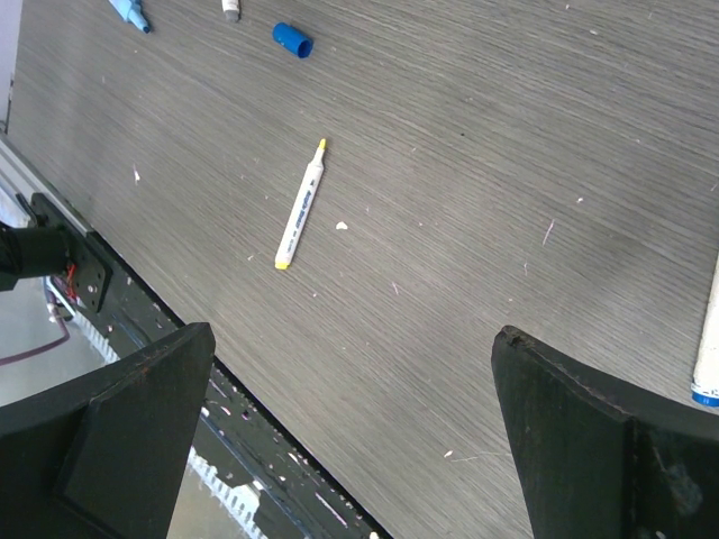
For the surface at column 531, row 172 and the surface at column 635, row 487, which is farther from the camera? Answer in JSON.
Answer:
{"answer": "surface at column 531, row 172"}
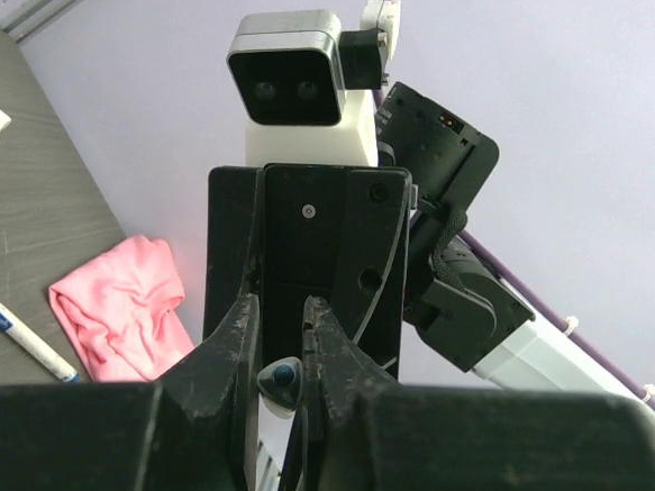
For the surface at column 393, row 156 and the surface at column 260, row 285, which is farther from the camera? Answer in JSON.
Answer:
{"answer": "surface at column 393, row 156"}
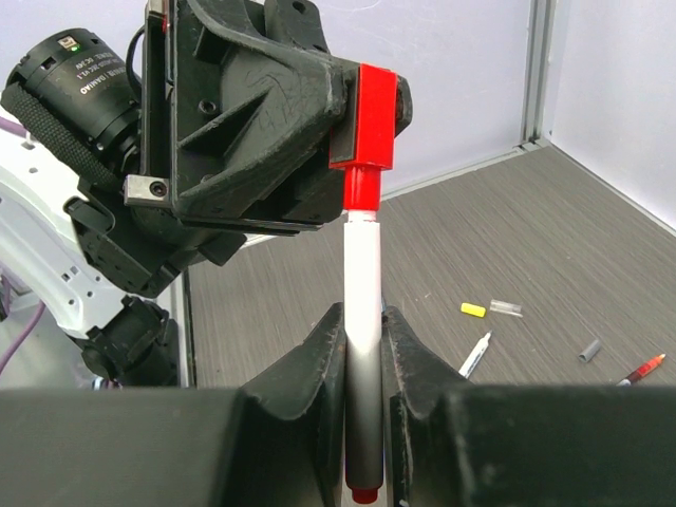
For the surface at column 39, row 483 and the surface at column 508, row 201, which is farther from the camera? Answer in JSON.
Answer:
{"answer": "surface at column 508, row 201"}
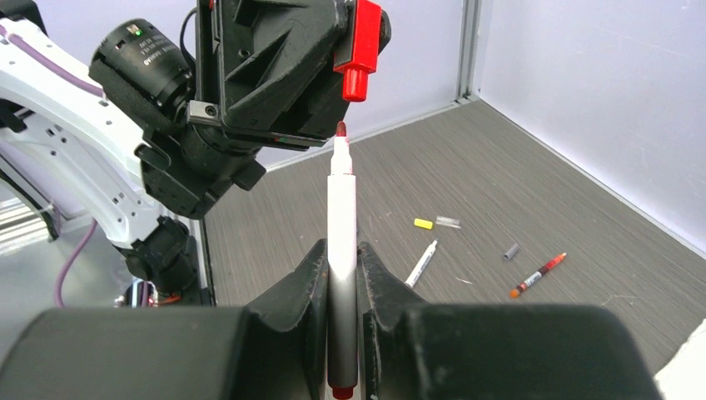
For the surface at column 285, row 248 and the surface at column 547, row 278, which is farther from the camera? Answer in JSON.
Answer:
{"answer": "surface at column 285, row 248"}
